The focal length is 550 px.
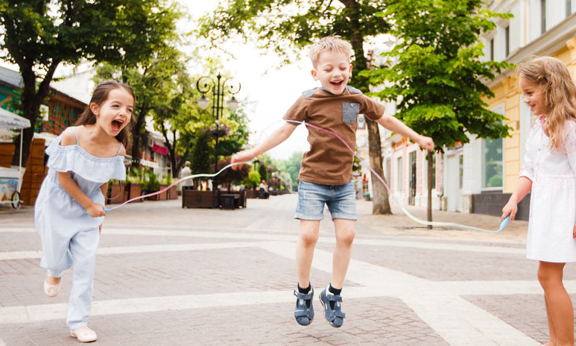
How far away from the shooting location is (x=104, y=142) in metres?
3.52

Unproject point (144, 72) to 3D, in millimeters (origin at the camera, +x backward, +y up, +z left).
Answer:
(-35436, 6333, 9074)

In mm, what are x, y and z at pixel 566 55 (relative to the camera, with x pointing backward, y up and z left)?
(-14228, 3086, -7325)

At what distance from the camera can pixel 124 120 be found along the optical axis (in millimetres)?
3365

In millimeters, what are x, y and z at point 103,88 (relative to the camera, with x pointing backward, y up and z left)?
(-3427, 515, 1124)

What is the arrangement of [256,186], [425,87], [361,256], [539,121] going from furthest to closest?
[256,186] → [425,87] → [361,256] → [539,121]

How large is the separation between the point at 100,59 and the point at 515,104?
13.9 meters

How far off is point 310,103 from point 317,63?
25cm

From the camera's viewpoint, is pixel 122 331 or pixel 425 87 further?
pixel 425 87

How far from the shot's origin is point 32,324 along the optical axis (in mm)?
3639

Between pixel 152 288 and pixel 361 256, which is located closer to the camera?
pixel 152 288

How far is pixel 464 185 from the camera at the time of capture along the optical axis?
72.9 ft

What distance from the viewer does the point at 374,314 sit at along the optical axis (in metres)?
3.91

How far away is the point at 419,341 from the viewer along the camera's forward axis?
318 cm

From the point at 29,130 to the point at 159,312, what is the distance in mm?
17877

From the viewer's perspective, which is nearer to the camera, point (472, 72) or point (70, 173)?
point (70, 173)

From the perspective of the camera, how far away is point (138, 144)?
37.0 meters

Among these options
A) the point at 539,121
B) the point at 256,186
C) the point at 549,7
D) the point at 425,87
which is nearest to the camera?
the point at 539,121

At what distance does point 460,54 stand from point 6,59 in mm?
14558

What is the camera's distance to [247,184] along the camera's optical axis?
37656mm

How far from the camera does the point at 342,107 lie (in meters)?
3.46

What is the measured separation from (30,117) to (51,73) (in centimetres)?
171

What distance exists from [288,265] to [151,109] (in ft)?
103
